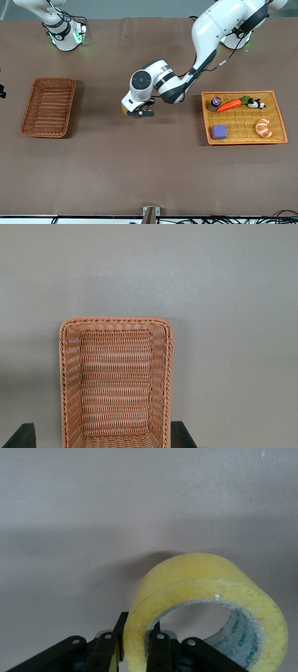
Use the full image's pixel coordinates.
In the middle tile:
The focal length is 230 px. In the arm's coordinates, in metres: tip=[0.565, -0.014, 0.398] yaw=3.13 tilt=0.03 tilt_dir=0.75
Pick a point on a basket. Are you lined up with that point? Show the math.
Basket: pixel (116, 389)
Spot straight below the gripper: (115, 345)
Error right in the image ~ 0.000 m
Error up in the image ~ -0.110 m
Image right, in the arm's axes = (cos(yaw), sin(yaw)) = (cos(3.13), sin(3.13)) = (-1.000, 0.012)
Image up, in the arm's axes = (-sin(yaw), cos(yaw)) = (-0.012, -1.000)
Move = error right * image right + error up * image up = 0.000 * (-1.000, 0.012) + (-0.110) * (-0.012, -1.000) = (0.001, 0.110) m
Goal = tip + move = (0.565, -0.014) + (0.001, 0.110) = (0.566, 0.096) m
Length of the move = sqrt(0.001**2 + 0.110**2) = 0.110 m
Lined up (within 0.02 m)? 0.110 >= 0.02, so no
